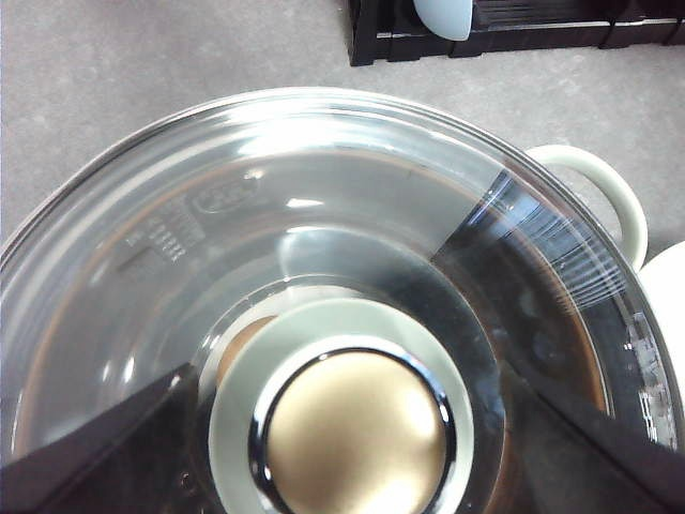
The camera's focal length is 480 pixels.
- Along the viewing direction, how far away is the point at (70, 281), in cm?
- 17 centimetres.
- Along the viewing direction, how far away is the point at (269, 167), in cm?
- 19 centimetres.
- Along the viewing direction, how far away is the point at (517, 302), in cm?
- 22 centimetres.
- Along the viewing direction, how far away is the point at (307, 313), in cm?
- 12 centimetres.
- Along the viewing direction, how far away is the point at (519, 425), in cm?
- 11 centimetres.
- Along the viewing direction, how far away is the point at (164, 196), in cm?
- 18 centimetres.
